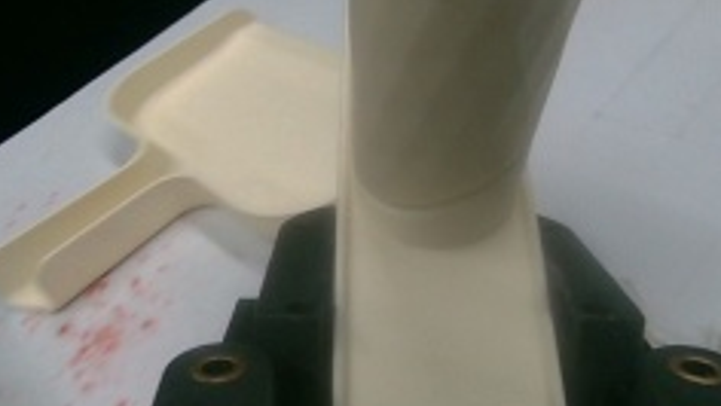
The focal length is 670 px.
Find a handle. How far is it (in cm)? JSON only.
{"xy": [50, 264], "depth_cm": 24.4}
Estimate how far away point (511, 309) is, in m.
0.085
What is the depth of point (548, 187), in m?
0.228
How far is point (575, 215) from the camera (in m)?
0.216
